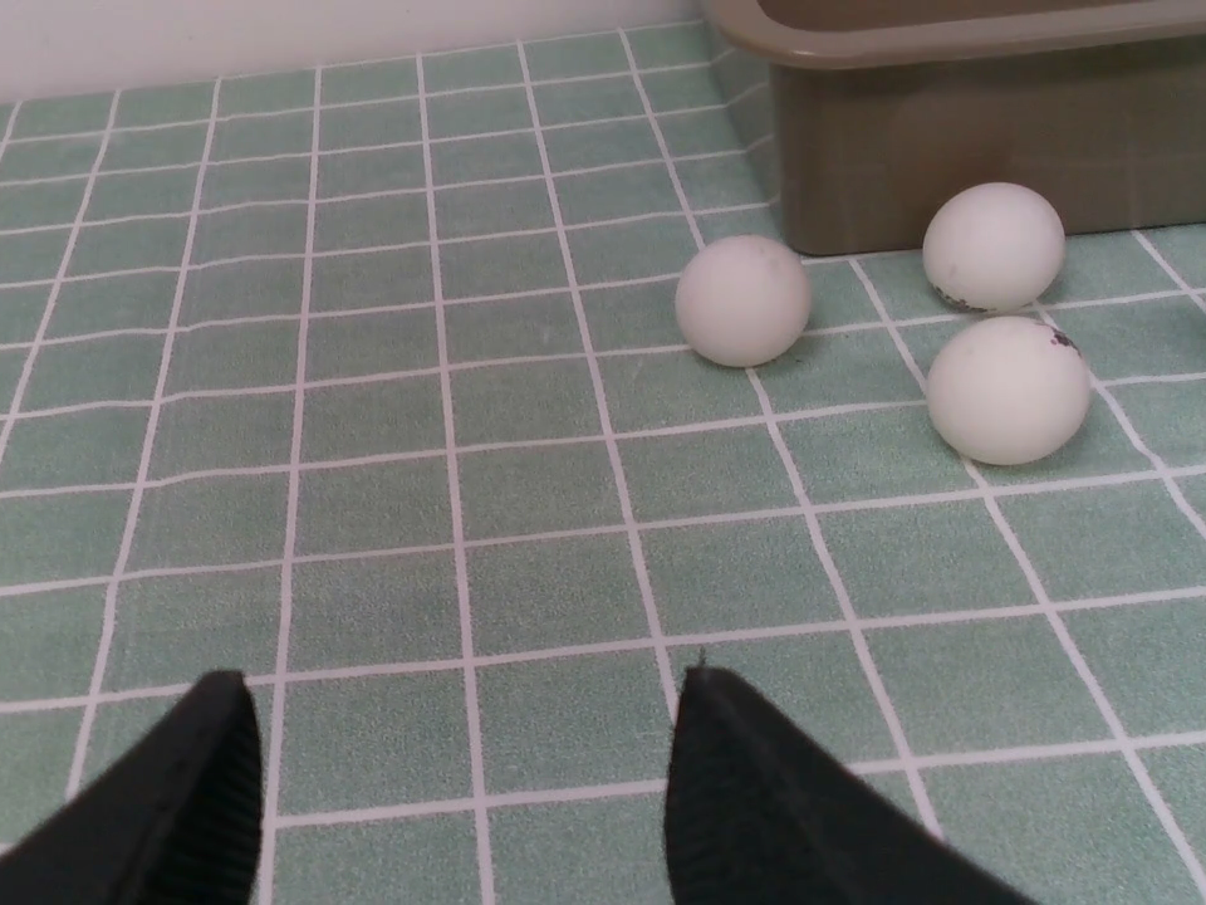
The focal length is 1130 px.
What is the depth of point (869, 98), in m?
0.352
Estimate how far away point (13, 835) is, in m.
0.257
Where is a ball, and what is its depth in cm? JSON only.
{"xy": [744, 280], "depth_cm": 33.1}
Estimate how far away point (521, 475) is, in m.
0.325
